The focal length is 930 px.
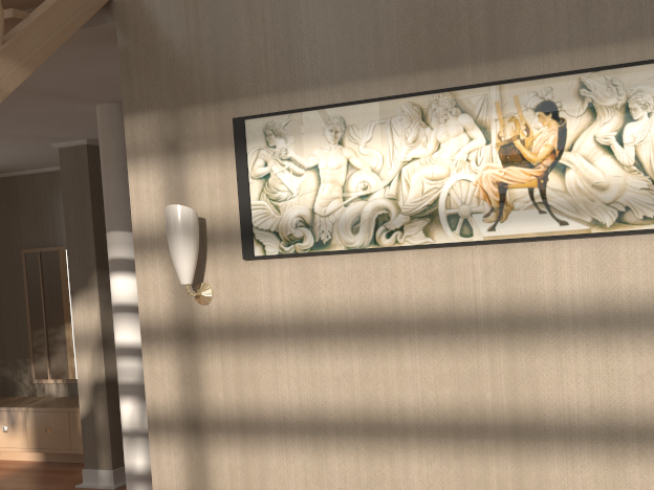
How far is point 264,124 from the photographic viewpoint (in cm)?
320

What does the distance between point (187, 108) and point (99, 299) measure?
3.44 meters

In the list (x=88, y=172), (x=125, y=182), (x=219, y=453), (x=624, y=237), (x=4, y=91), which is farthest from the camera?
(x=88, y=172)

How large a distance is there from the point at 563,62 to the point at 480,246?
603 mm

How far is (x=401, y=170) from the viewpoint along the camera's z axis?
296 cm

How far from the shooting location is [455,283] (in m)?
2.90

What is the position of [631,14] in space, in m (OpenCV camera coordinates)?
(0.87, -0.66, 2.63)

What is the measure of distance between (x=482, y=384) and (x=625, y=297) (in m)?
0.52

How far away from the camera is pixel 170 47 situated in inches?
134

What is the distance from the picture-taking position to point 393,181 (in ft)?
9.78

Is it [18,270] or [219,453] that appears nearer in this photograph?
[219,453]

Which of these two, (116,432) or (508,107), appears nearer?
(508,107)

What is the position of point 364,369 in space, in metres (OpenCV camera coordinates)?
(0.12, 0.41, 3.06)

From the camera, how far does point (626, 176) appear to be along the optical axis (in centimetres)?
263

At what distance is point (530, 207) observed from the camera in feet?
9.08

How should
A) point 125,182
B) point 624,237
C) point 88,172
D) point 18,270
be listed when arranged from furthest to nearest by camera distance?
point 18,270 → point 88,172 → point 125,182 → point 624,237

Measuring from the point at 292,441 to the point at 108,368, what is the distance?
3.64 m

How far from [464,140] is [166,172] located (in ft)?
3.75

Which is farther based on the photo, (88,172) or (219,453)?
(88,172)

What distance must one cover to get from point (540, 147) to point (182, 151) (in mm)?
1306

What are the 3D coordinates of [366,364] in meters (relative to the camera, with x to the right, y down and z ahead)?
(0.13, 0.40, 3.05)

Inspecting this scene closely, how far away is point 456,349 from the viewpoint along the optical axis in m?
2.90

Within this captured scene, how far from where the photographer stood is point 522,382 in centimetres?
280
